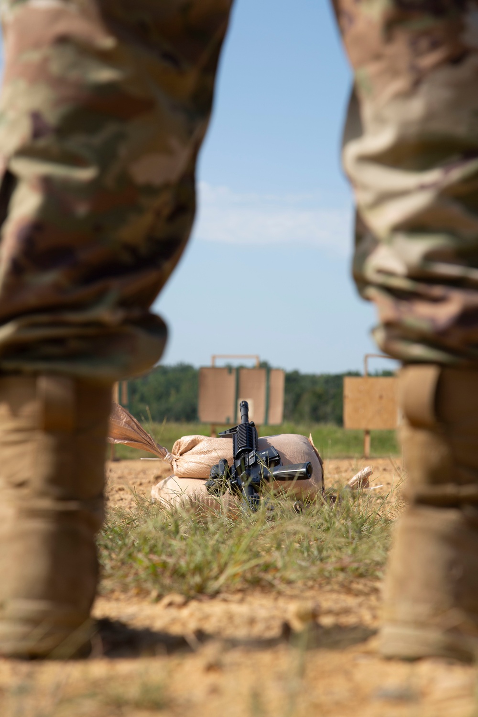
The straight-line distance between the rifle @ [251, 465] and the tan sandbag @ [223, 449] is 0.26 m.
